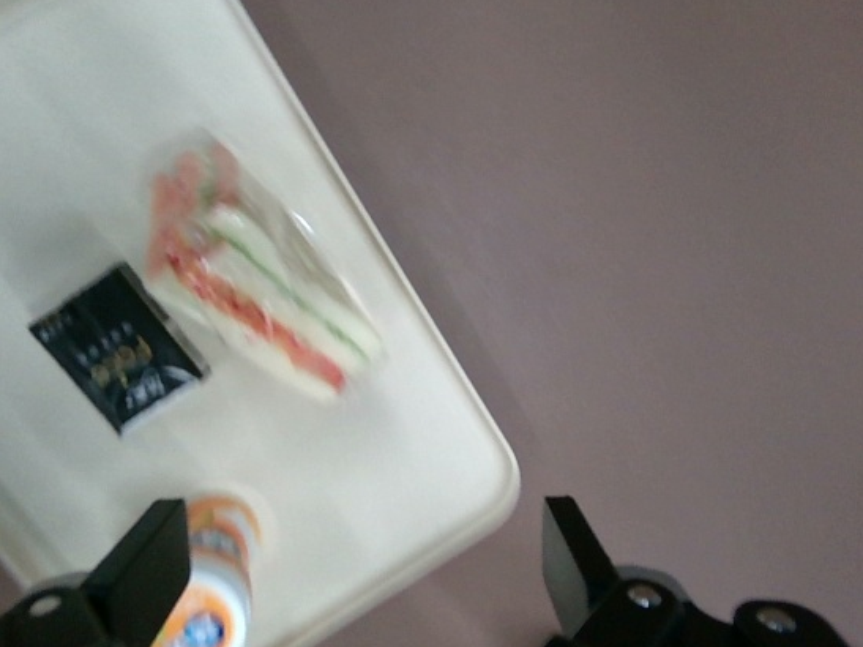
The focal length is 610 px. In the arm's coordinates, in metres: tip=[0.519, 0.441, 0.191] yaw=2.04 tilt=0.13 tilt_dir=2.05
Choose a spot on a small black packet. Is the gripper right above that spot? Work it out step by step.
Small black packet: at (120, 349)
Where the gripper would land: (349, 351)
Gap right in the image ≈ -0.114 m
Gap up in the image ≈ 0.010 m
Image right, in the arm's axes = (cos(yaw), sin(yaw)) = (cos(2.04), sin(2.04)) = (-0.452, 0.892)
Image up, in the arm's axes = (-sin(yaw), cos(yaw)) = (-0.892, -0.452)
Move = gap right × image right + gap up × image up = -0.114 × (-0.452, 0.892) + 0.010 × (-0.892, -0.452) = (0.043, -0.106) m
New position = tip + move = (0.519, 0.441) + (0.043, -0.106) = (0.562, 0.335) m
Length of the move = √(0.043² + (-0.106)²) = 0.114 m
Lined up (within 0.02 m)? 0.114 ≥ 0.02, so no
